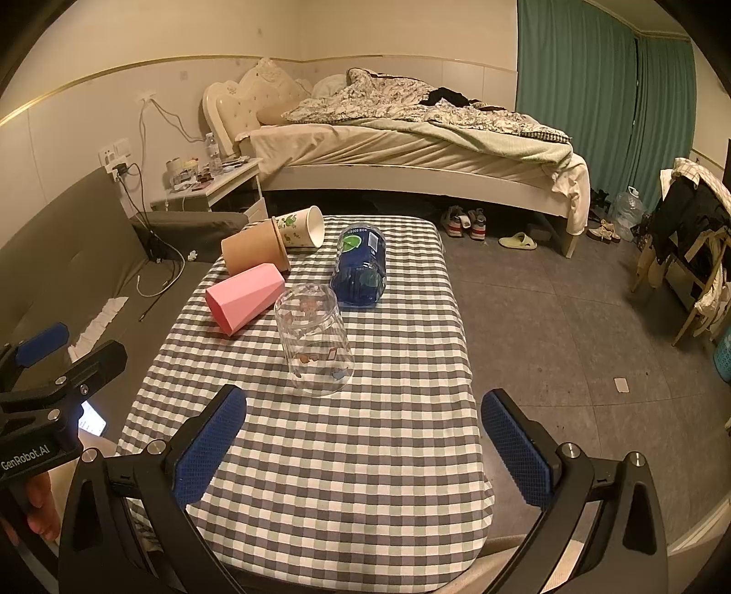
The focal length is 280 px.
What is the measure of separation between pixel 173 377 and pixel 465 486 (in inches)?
13.38

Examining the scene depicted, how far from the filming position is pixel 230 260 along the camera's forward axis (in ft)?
1.162

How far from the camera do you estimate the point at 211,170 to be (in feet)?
3.371

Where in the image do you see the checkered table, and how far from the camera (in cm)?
(346,457), 22.5 cm

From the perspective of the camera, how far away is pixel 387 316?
1.145ft

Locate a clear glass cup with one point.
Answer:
[315,341]

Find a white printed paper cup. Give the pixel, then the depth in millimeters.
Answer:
(301, 226), 421 millimeters

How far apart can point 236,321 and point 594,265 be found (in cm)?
190.4

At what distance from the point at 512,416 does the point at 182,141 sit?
1651 mm

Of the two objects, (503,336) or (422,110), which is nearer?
(503,336)

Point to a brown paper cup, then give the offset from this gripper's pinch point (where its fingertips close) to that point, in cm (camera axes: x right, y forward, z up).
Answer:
(256, 250), offset (-15.0, 23.1, 11.3)

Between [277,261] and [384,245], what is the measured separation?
0.150m

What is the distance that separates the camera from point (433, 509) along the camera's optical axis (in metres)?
0.184

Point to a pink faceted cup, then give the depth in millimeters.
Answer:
[244, 297], 311 millimeters

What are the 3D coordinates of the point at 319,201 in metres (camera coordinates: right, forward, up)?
(-0.298, 1.737, 0.685)

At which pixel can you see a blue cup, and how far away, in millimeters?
(360, 265), 328 millimeters

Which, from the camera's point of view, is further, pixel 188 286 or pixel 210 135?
pixel 210 135

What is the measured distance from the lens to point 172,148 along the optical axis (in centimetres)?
99.8

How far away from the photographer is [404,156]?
1223 mm

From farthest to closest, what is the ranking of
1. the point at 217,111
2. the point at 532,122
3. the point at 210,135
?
1. the point at 532,122
2. the point at 217,111
3. the point at 210,135

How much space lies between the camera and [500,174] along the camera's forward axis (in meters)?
1.160

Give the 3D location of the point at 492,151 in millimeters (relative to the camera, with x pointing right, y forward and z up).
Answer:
(593, 1075, 724)

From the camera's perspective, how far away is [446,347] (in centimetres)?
31.0
